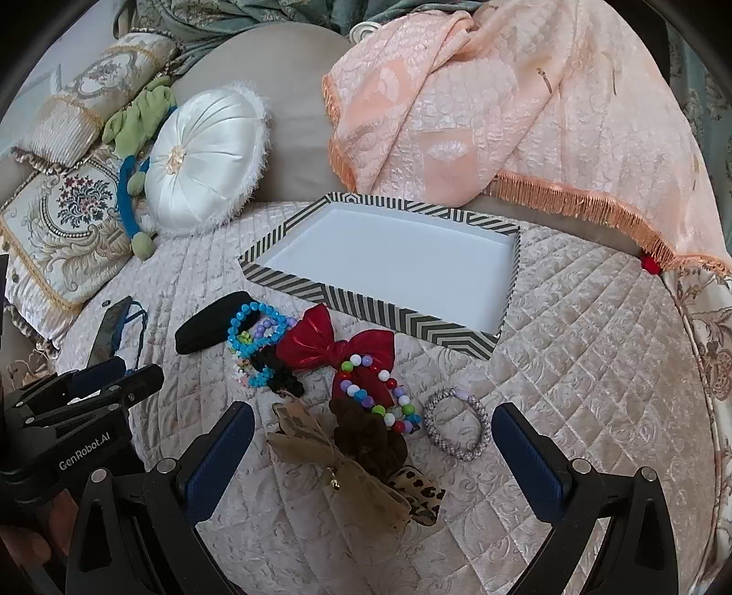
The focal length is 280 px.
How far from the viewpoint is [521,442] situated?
0.08 m

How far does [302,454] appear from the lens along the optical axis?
0.18 meters

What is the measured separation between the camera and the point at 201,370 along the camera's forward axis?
26.2cm

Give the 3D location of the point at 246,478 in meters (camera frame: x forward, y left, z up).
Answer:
(0.186, 0.097, -0.122)

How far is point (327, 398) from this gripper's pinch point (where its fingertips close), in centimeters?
11.4

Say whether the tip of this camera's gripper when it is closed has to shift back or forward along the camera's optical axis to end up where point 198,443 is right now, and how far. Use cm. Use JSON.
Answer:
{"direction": "back", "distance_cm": 5.6}

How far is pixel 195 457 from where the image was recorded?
6.7cm

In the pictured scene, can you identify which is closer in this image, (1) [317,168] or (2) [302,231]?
(2) [302,231]

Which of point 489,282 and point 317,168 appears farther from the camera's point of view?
point 317,168

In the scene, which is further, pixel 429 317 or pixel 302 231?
pixel 302 231

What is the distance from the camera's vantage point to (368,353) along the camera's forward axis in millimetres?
233

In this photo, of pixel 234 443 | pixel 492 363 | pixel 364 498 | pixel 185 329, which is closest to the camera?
pixel 234 443

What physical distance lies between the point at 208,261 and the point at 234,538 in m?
0.43

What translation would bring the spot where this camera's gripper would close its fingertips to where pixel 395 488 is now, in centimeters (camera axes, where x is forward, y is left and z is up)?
(3.2, -1.6, -7.0)

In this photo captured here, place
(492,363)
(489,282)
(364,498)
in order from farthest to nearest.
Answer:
1. (489,282)
2. (492,363)
3. (364,498)

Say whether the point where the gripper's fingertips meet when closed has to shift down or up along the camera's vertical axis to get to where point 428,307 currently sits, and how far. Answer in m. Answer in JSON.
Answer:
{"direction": "up", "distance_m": 0.055}

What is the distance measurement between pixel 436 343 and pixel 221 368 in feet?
0.72

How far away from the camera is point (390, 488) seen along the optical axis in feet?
0.49

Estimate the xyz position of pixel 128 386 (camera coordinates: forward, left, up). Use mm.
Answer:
(118, 140, -36)

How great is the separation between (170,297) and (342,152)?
394mm

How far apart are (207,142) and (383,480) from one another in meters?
0.64

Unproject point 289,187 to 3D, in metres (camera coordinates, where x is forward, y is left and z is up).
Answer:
(0.594, 0.186, 0.325)

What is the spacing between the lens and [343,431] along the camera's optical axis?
0.607ft

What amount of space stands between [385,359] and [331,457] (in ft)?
0.31

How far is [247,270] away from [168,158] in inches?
17.83

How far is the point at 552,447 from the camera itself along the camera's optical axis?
7.0 cm

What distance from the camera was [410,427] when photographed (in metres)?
0.19
